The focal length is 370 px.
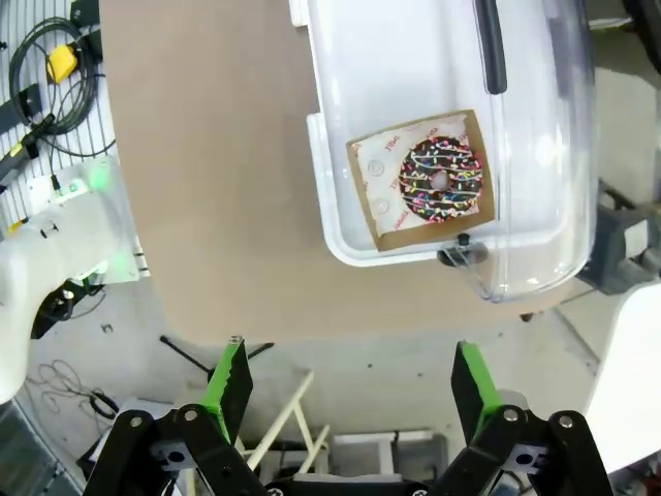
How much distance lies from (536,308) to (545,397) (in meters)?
1.554

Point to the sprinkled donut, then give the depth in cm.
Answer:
(441, 182), 38.3 cm

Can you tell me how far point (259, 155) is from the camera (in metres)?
0.418

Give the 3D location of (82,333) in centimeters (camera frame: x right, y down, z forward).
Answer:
(-132.9, 41.2, 166.3)

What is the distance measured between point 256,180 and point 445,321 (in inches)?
12.12

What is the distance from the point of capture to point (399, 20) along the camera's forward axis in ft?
1.134

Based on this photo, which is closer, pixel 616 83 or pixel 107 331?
pixel 616 83

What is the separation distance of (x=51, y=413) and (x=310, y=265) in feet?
8.838

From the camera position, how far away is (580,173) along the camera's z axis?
253 millimetres

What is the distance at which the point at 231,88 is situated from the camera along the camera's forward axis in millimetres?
389

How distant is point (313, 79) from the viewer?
383 millimetres

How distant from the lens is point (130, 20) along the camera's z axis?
35.4 cm

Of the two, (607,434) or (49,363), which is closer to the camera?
(607,434)

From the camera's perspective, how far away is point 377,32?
0.352 meters

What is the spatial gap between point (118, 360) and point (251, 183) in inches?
68.59

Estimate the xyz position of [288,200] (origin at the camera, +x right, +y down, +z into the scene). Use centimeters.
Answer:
(-5.0, -6.5, 43.8)

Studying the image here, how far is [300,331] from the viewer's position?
0.504 metres

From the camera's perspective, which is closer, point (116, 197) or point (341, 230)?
point (341, 230)
